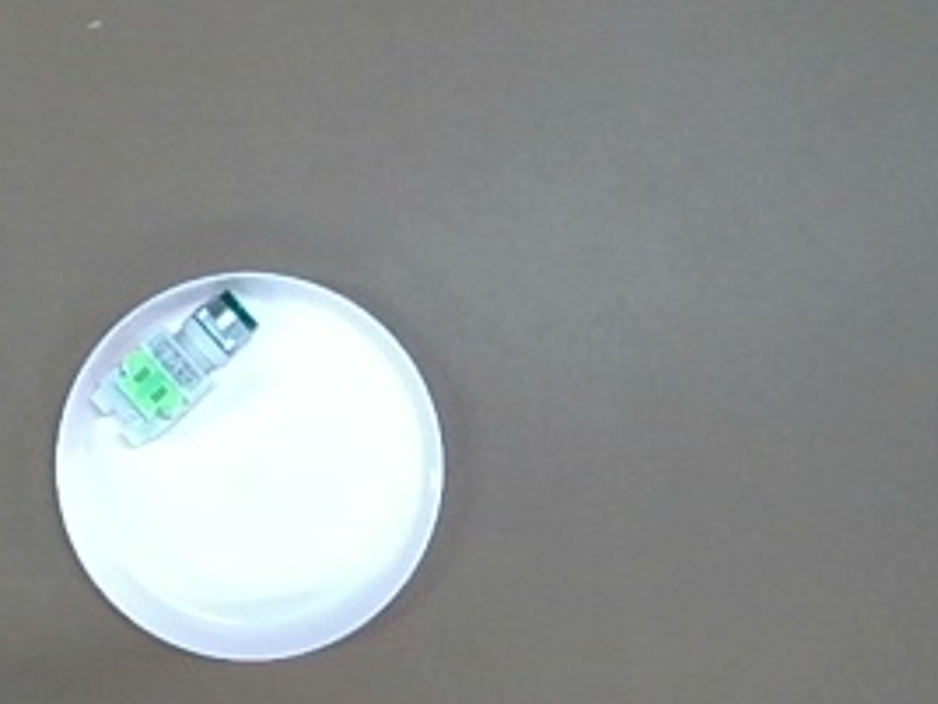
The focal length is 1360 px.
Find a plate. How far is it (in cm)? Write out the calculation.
Pixel: (267, 523)
Opposite edges: (250, 274), (250, 660)
Span in pixels = 660 − 274 = 386 px
Physical span ≈ 18.5 cm
Distance from the camera = focal length × physical span / span in pixels = 1360 × 18.5 / 386 = 65.2 cm
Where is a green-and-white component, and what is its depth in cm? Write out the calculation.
Pixel: (169, 373)
Opposite edges: (119, 421), (238, 302)
Span in pixels = √((238 − 119)² + (421 − 302)²) = 168 px
Physical span ≈ 7.9 cm
Distance from the camera = focal length × physical span / span in pixels = 1360 × 7.9 / 168 = 64.0 cm
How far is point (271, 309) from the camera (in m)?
0.651
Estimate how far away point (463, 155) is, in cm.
65.4
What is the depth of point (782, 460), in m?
0.662
